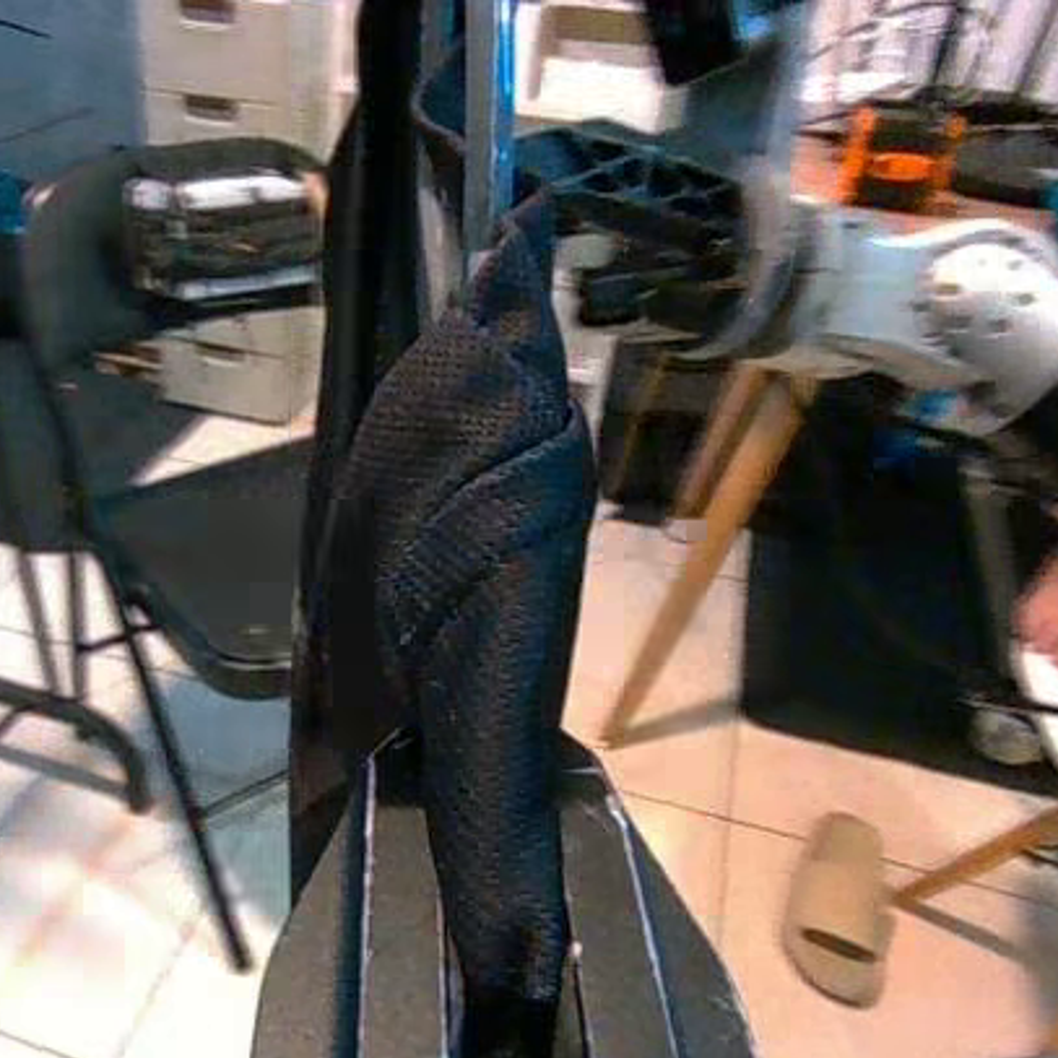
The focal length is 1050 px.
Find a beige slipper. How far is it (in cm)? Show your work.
Position in the image: (838, 924)
Endpoints: (790, 899), (890, 917)
Size in the image = sqrt((890 - 790)^2 + (917 - 899)^2) = 102 px
Physical size: about 10.7 cm
Distance = focal length * physical size / size in the image = 1050 * 10.7 / 102 = 110.1 cm
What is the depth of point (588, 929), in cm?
7.0
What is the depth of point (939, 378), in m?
0.361
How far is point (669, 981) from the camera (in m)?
0.068
